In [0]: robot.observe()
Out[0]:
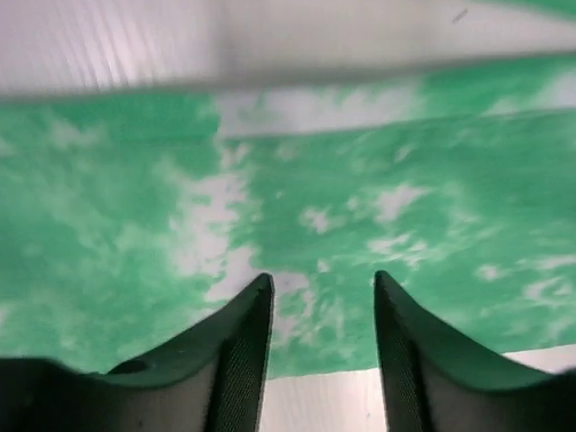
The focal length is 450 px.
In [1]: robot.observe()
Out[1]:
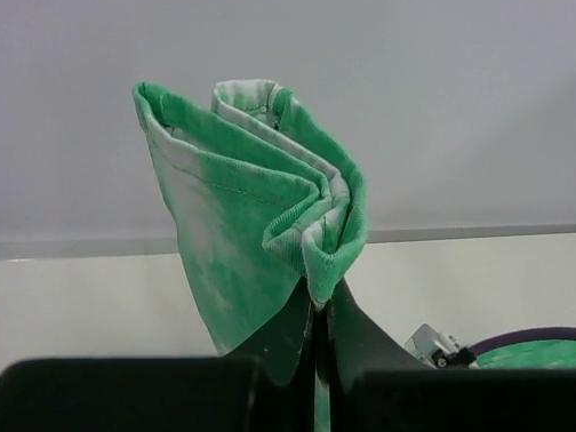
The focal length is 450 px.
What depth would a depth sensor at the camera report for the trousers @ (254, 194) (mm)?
154 mm
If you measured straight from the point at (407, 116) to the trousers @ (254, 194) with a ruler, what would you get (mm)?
379 mm
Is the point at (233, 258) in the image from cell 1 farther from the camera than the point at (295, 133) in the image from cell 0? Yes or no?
No
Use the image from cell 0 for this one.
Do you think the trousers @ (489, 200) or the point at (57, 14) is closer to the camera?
The point at (57, 14)
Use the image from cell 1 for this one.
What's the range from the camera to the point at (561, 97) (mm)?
551 mm
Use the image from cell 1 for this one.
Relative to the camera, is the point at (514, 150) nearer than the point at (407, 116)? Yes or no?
No
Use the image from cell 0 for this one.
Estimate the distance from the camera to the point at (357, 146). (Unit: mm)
209 mm
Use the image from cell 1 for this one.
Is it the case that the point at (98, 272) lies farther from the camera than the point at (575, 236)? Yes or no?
No
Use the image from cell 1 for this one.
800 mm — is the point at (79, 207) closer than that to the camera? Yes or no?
Yes
